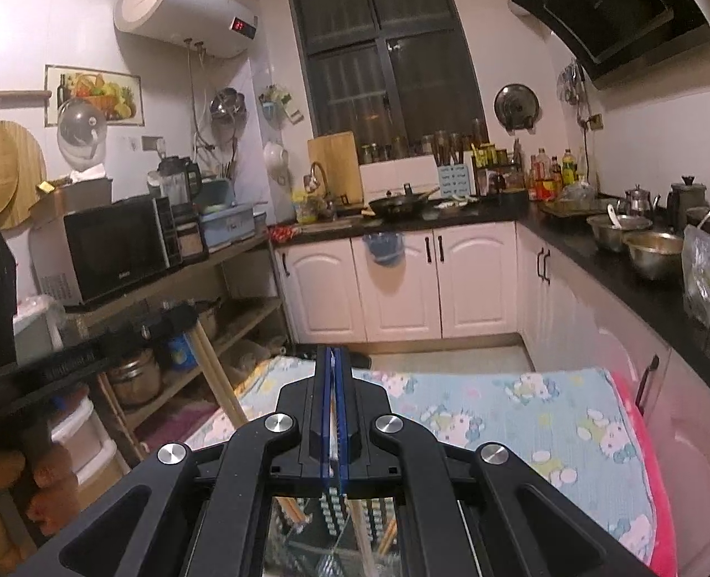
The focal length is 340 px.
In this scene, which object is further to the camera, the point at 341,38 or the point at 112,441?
the point at 341,38

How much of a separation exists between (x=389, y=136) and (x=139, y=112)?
1.54m

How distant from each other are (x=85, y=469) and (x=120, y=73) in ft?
5.48

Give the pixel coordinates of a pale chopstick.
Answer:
[367, 544]

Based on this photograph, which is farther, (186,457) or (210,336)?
(210,336)

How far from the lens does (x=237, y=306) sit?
1.76m

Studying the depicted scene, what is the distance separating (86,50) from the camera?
0.87m

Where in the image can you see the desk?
[528, 406]

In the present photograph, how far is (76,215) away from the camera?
2.299 ft

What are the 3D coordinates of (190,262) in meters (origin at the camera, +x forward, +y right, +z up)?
(1.207, -0.633, 0.096)

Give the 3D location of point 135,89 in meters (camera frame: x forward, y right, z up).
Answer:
(1.202, -1.067, 0.972)

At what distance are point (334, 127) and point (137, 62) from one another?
1.39 metres

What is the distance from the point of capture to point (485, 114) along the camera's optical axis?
1802mm

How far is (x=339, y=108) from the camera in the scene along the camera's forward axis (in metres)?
2.15

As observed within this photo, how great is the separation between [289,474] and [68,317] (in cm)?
101.6

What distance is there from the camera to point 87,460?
2.248 feet

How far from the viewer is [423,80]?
1.91m

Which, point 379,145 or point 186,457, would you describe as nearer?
point 186,457

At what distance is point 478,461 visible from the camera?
66 mm
